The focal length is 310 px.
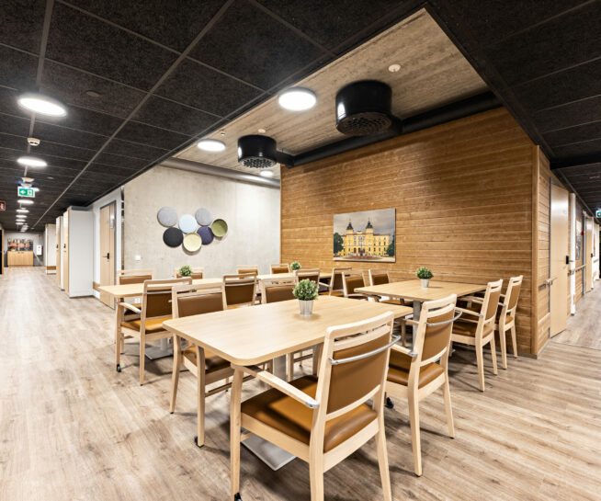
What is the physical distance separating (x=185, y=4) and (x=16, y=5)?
3.12ft

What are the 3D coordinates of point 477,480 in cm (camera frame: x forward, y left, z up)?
(175, -100, -129)

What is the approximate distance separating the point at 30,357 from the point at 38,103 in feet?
9.57

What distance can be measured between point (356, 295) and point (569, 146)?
317 centimetres

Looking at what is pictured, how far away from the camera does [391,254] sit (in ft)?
17.0

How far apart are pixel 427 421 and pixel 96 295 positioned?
8871mm

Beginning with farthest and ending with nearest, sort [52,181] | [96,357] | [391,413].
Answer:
1. [52,181]
2. [96,357]
3. [391,413]

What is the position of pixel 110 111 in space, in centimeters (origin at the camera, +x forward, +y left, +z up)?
(316, 193, 141)

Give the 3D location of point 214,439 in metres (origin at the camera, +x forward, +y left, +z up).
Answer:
(2.12, 0.59, -1.29)

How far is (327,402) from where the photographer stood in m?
1.22

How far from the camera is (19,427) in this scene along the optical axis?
2258mm

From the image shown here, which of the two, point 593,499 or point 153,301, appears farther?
point 153,301

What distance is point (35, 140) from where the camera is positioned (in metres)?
3.97

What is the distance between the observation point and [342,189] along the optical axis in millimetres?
5977

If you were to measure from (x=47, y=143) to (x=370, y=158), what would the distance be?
4810 mm

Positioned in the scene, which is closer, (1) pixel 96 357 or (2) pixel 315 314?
(2) pixel 315 314

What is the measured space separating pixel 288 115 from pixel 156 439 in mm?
4308

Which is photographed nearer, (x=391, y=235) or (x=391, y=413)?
(x=391, y=413)

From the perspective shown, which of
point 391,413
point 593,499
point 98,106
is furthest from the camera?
point 98,106

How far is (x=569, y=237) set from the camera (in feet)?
19.9

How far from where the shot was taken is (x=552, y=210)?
4.38 metres

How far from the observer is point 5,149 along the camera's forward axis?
438 centimetres

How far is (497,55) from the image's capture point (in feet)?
6.95
